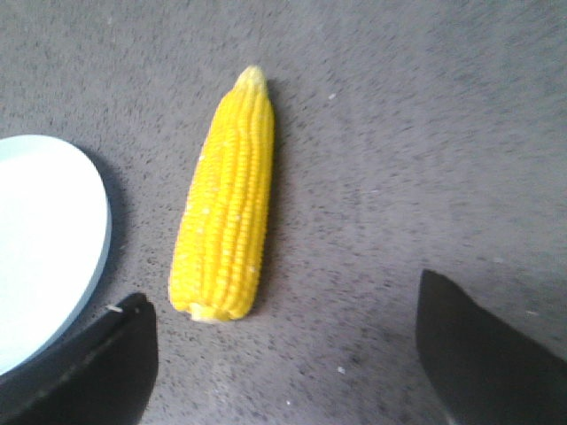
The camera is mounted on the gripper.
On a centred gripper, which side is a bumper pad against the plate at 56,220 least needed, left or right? right
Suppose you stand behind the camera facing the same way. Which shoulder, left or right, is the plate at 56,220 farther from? right
